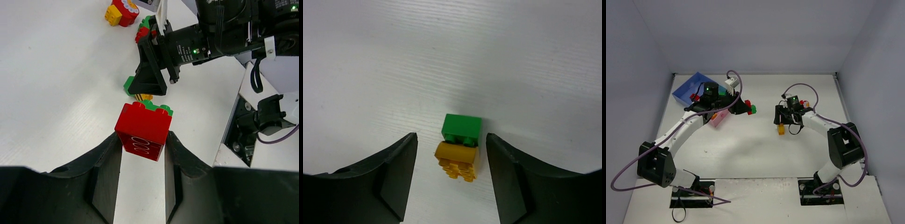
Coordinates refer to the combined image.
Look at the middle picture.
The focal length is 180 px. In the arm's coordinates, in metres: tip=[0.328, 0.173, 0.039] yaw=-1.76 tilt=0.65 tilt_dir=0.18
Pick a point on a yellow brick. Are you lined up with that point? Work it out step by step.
Yellow brick: at (460, 145)
Where the gripper would land if lowered straight down: (451, 136)
Offset right in the picture ≈ 0.008 m
Offset up in the picture ≈ -0.007 m
Picture right, in the arm's axes = (cos(yaw), sin(yaw)) = (cos(-1.76), sin(-1.76)) = (-0.188, -0.982)
Picture up, in the arm's axes = (-sin(yaw), cos(yaw)) = (0.982, -0.188)
Move = offset right · picture right + offset up · picture up = 0.008 · (-0.188, -0.982) + (-0.007) · (0.982, -0.188) = (-0.008, -0.007) m
Target = tip + move = (0.328, 0.173) + (-0.008, -0.007) = (0.320, 0.166) m
Length of the move = √((-0.008)² + (-0.007)²) = 0.011 m
Lined up (within 0.02 m)? 0.011 < 0.02, so yes
